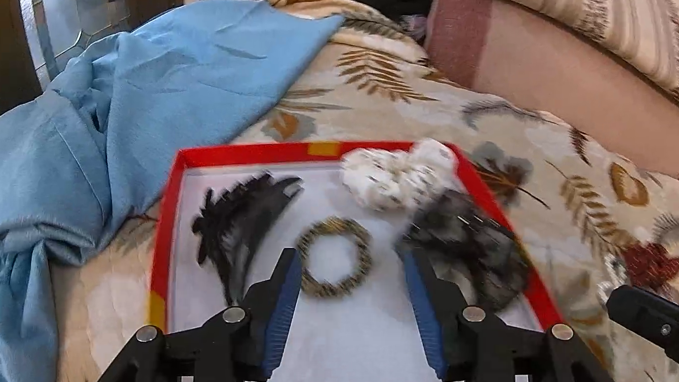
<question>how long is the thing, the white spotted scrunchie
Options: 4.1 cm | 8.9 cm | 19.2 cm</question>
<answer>8.9 cm</answer>
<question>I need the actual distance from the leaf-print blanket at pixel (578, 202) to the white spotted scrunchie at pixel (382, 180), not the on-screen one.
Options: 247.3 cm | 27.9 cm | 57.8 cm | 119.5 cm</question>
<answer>27.9 cm</answer>
